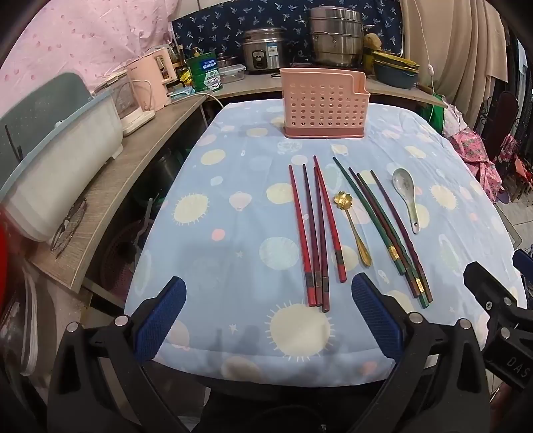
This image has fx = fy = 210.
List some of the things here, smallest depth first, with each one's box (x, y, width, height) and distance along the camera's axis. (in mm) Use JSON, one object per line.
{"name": "green chopstick", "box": [357, 174, 72, 134], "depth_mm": 195}
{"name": "red chopstick", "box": [314, 166, 16, 146], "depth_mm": 205}
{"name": "green chopstick", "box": [333, 157, 73, 118], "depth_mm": 218}
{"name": "red chopstick", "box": [289, 165, 27, 142], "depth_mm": 221}
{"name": "red chopstick", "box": [313, 156, 34, 127], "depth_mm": 228}
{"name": "red chopstick", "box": [303, 164, 19, 142], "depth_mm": 229}
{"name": "gold flower spoon", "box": [334, 191, 38, 76], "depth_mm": 281}
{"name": "white ceramic spoon", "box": [392, 168, 28, 66], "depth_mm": 287}
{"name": "pink plastic basket", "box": [280, 68, 90, 70], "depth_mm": 347}
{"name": "green can", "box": [186, 52, 37, 39], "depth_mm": 661}
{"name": "silver rice cooker", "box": [242, 28, 47, 45], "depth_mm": 750}

